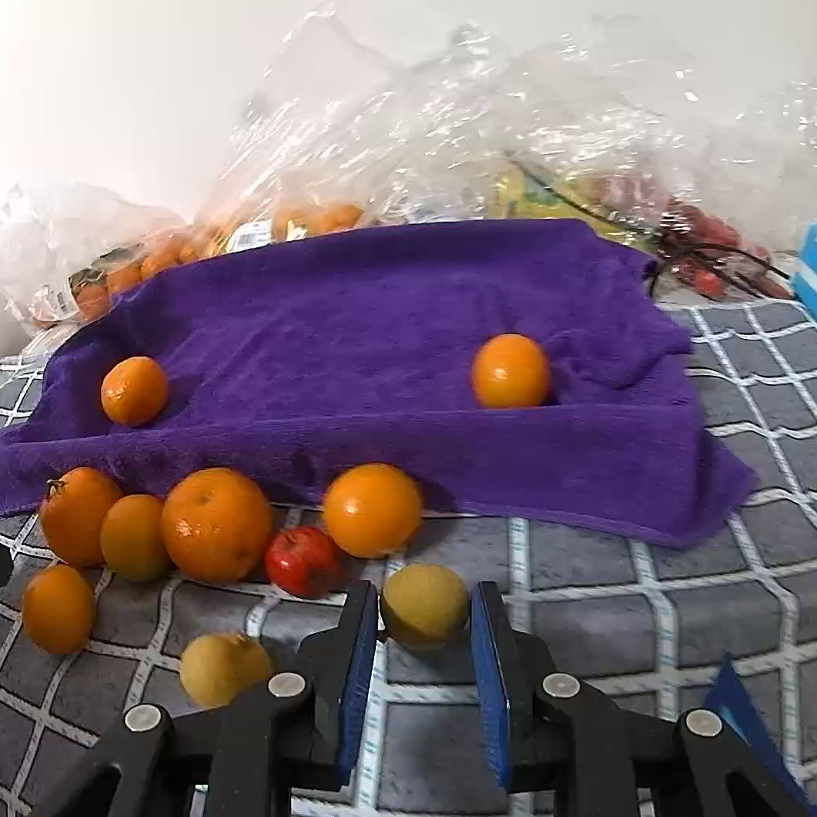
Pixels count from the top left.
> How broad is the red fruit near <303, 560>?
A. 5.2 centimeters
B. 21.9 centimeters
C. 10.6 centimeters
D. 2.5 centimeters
D. 2.5 centimeters
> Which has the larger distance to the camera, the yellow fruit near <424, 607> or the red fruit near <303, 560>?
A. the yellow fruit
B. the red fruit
B. the red fruit
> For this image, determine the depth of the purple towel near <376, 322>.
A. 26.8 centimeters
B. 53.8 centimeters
A. 26.8 centimeters
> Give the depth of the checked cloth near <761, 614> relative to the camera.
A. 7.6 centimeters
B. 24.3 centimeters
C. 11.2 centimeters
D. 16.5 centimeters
C. 11.2 centimeters
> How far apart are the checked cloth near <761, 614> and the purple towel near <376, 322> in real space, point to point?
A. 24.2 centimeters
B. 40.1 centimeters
A. 24.2 centimeters
